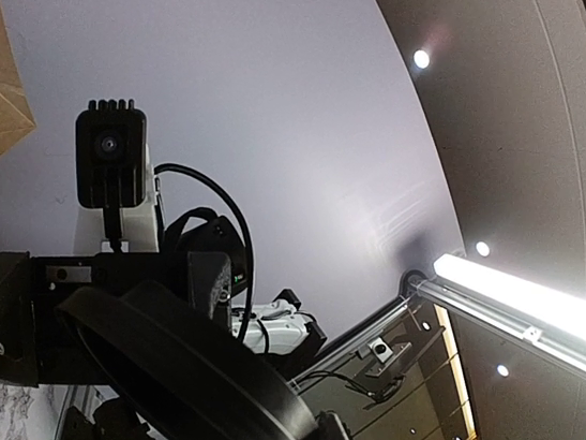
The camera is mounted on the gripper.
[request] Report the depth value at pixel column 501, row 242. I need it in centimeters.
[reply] 211.5 centimeters
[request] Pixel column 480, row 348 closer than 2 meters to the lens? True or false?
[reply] false
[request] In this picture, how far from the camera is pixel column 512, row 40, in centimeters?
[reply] 133.6 centimeters
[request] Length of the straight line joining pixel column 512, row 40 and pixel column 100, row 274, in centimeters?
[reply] 183.9 centimeters
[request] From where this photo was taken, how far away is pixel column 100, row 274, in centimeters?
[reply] 16.3 centimeters
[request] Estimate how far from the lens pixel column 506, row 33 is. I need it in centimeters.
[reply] 134.9 centimeters
